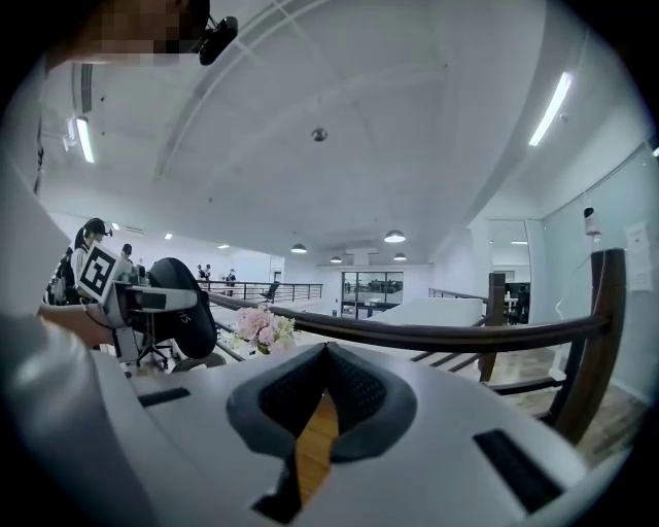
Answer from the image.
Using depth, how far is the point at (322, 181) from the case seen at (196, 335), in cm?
The distance from the point at (322, 181) to the case seen at (196, 335) is 355.2 centimetres.
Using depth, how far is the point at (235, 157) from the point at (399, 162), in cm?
The distance from the point at (235, 157) to the point at (399, 162) is 310.6 centimetres.
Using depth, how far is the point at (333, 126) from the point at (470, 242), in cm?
The distance from the point at (333, 126) to the point at (470, 242) is 300.2 centimetres.
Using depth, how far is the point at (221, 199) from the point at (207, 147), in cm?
The distance from the point at (221, 199) to the point at (207, 147) is 144.0 centimetres.
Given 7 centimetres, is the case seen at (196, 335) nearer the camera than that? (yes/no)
No
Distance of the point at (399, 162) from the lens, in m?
From the lens, the point at (399, 162) is about 2.441 metres away.
